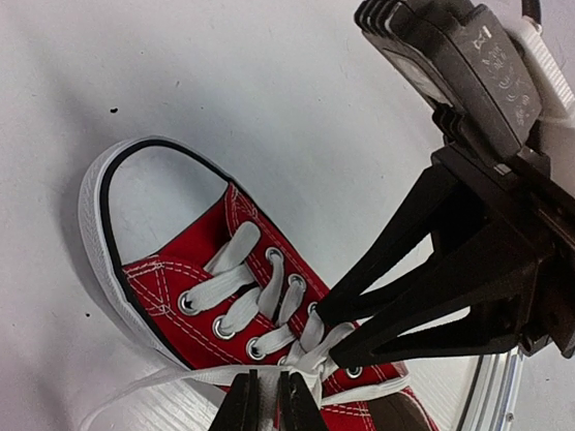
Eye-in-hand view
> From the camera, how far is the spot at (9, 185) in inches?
5.3
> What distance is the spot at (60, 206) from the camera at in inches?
5.8
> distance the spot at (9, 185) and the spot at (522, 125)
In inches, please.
8.1
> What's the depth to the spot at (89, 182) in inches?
5.0
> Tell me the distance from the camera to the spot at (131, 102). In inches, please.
7.5
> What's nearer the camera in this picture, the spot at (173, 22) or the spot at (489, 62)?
spot at (489, 62)
